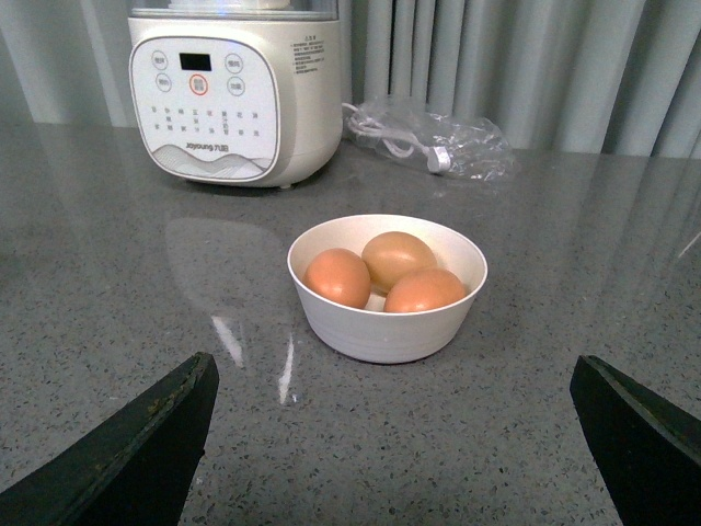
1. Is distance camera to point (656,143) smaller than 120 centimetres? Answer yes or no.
yes
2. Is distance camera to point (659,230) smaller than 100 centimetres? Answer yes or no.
yes
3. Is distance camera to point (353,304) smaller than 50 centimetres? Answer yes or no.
yes
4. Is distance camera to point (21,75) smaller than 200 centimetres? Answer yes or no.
yes
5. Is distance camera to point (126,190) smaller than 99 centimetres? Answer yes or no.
yes
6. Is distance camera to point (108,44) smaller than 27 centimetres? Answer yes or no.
no
